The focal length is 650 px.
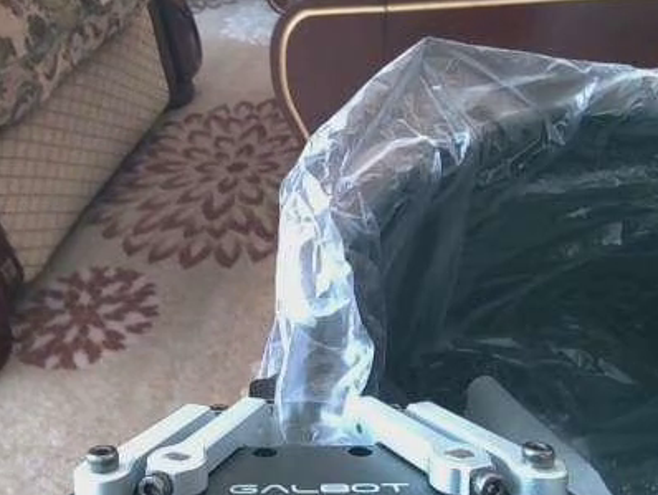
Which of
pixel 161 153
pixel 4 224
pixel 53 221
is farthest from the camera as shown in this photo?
pixel 161 153

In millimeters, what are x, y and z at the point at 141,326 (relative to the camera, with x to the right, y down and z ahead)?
(-268, 114, 911)

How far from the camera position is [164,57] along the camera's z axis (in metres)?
1.361

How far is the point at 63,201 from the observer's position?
101.1cm

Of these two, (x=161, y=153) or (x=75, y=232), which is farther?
(x=161, y=153)

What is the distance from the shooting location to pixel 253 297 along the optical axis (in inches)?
37.05

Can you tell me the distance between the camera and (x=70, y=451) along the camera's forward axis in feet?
2.442

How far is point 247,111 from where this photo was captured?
1.436 m

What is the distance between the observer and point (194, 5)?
6.891 feet

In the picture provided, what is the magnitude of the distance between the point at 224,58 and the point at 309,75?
1.106m

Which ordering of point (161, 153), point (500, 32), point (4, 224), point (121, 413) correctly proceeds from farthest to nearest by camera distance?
point (161, 153) > point (4, 224) > point (121, 413) > point (500, 32)

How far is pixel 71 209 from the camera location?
103.8 centimetres

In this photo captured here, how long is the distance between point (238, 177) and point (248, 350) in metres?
0.446

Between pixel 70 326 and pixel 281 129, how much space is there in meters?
0.620

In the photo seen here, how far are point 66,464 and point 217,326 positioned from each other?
0.872ft

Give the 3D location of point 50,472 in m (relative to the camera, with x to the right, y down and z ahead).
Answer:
(-0.321, 0.260, 0.725)

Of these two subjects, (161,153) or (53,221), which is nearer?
(53,221)

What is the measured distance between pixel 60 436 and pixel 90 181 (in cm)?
48.3

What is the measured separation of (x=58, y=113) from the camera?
97.6cm

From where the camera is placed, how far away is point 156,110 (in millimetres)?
1337

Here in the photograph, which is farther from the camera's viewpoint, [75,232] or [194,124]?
[194,124]

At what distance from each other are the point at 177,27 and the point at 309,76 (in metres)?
0.828

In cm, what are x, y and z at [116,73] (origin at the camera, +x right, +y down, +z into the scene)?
(-38.8, -31.8, 115.8)
